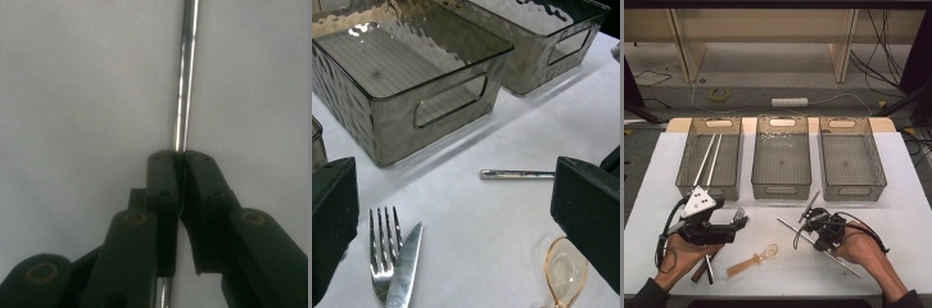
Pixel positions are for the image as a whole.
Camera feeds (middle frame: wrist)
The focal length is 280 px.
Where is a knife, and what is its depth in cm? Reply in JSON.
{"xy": [407, 270], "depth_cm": 18.5}
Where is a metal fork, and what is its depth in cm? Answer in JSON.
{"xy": [383, 246], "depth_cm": 19.5}
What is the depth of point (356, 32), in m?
0.407
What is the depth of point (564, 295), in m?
0.186
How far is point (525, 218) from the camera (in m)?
0.224
